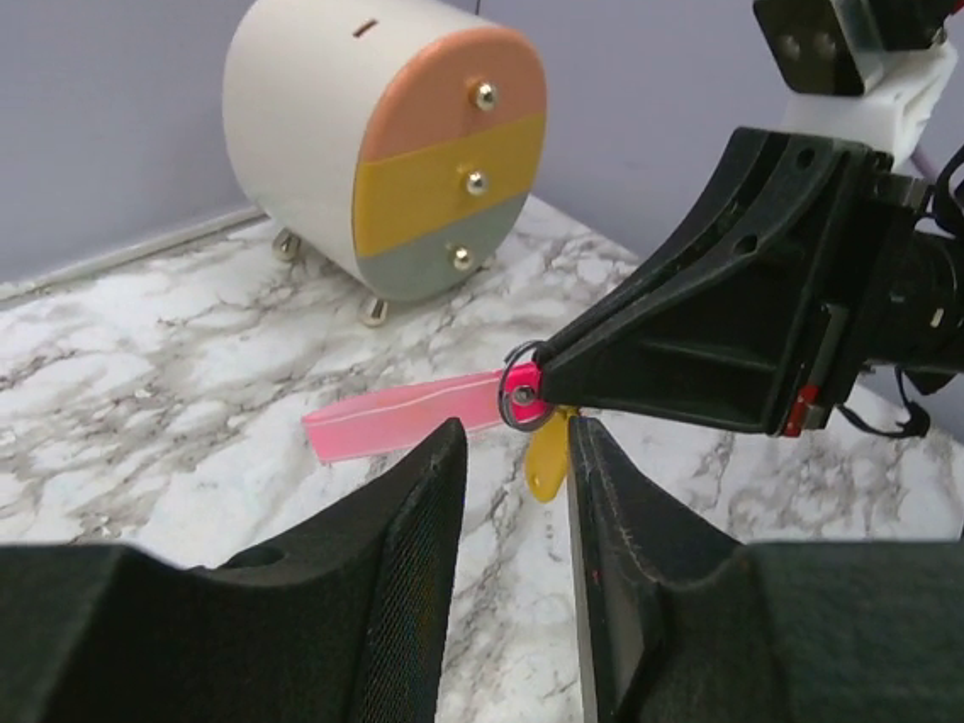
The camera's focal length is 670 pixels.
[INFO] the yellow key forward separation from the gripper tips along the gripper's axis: 4.1 cm.
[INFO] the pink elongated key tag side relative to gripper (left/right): Left.
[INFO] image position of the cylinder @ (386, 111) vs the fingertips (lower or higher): Higher.
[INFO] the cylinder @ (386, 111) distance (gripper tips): 37.6 cm.
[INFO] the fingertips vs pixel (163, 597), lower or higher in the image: Higher.
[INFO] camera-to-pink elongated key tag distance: 22.5 cm.
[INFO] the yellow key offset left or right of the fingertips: Right: 0.7 cm.
